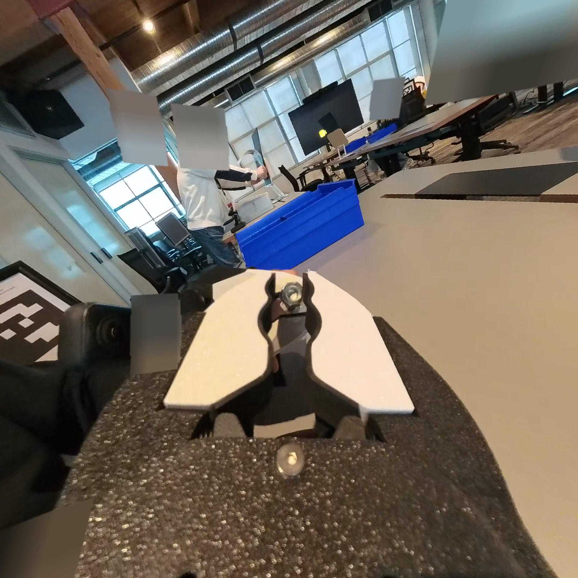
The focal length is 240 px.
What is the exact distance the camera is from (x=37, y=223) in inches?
94.44

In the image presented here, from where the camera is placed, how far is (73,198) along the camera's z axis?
318.0cm

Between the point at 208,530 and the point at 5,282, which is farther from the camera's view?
the point at 5,282

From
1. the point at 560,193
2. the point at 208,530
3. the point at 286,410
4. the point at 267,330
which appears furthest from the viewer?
the point at 560,193

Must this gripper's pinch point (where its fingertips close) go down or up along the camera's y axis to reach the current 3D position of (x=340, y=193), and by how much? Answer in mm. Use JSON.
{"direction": "up", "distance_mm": 189}

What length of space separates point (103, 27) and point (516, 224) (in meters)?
5.037

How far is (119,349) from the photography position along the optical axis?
0.578ft

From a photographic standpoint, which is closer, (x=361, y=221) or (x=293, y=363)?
(x=293, y=363)

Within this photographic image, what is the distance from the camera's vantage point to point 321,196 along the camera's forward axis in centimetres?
69.7

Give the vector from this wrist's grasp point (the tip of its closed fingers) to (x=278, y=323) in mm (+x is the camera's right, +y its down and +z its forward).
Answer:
(-6, 34, 20)

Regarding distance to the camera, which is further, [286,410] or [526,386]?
[286,410]

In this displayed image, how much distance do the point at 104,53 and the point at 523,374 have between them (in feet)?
17.012

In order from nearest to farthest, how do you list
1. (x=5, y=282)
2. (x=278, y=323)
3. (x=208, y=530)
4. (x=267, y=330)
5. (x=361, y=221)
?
(x=208, y=530) < (x=267, y=330) < (x=278, y=323) < (x=361, y=221) < (x=5, y=282)

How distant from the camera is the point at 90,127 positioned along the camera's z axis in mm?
3446

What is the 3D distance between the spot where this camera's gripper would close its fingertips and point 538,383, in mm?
185

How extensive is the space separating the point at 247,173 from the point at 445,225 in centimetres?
195.9

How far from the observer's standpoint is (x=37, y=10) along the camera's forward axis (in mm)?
2019

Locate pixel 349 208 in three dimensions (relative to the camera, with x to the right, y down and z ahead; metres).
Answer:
(0.131, -0.176, 0.527)

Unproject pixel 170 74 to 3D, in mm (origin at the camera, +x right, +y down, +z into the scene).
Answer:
(-1793, -3247, 3671)

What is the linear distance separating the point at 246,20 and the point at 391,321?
17.195 ft

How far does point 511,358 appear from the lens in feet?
0.600

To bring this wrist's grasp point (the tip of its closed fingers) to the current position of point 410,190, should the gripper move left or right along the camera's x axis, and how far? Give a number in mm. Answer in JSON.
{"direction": "right", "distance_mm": 302}

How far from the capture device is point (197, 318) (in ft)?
0.292

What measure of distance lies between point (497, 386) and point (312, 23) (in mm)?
6344

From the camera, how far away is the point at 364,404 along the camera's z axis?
0.062m

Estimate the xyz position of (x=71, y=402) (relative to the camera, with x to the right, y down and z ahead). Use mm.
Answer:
(-300, 156, 333)

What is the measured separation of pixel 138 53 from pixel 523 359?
229.55 inches
